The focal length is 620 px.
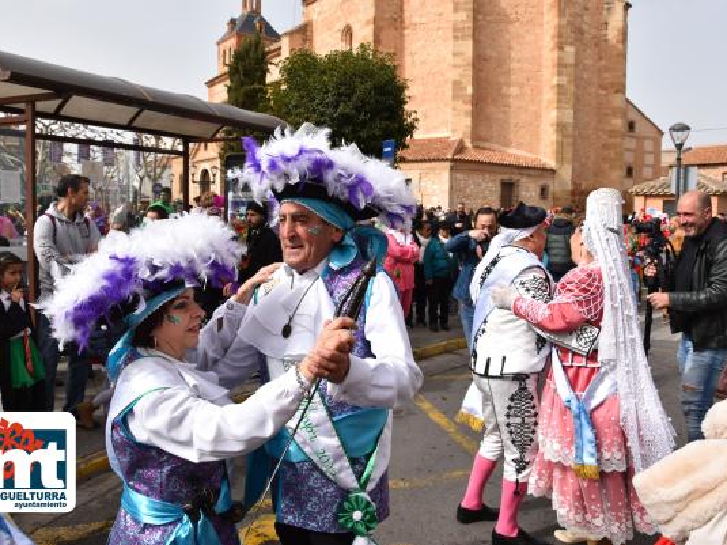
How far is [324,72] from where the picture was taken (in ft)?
77.9

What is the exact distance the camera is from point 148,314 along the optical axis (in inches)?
78.0

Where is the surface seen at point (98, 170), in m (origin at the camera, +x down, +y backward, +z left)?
(-1.29, -7.80, 3.34)

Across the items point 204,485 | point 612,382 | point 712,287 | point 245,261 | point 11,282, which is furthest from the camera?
point 245,261

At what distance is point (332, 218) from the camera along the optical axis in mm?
2311

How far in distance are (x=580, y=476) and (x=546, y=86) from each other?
33.2m

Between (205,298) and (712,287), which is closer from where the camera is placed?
(205,298)

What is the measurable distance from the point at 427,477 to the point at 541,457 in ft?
4.38

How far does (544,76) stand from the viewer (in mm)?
33611

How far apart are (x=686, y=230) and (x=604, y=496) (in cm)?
205

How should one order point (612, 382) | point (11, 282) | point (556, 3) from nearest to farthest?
point (612, 382), point (11, 282), point (556, 3)

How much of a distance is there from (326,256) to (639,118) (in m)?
48.5

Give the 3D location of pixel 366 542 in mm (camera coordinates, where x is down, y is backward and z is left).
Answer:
(920, -2118, -9)

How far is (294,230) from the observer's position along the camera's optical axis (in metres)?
2.35

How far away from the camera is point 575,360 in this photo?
141 inches

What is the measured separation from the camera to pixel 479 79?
32684 millimetres

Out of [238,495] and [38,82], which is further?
[38,82]

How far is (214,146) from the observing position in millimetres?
48556

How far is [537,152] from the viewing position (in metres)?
34.0

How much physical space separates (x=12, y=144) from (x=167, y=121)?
2.30 meters

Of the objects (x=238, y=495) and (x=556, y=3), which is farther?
(x=556, y=3)

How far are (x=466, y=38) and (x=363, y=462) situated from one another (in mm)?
31936

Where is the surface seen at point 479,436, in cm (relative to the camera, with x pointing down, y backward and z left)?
(153, -579, -107)
